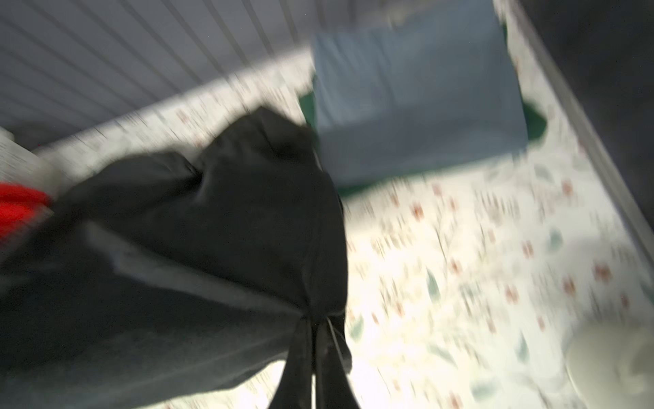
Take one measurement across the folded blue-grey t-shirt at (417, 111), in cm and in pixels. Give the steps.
Real size ≈ 20.4 cm
Edge pixels: (398, 25), (430, 170)
Size in pixels = √((430 - 398)² + (170 - 25)²) = 148 px
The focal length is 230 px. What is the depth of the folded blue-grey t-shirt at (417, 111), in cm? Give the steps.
Depth = focal length × real size / size in pixels = 230 × 20.4 / 148 = 31.7 cm
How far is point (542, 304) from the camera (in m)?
0.260
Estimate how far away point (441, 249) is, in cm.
30.0
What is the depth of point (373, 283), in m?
0.311
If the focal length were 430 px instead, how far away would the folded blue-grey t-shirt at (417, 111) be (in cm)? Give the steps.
Depth = focal length × real size / size in pixels = 430 × 20.4 / 148 = 59.3 cm
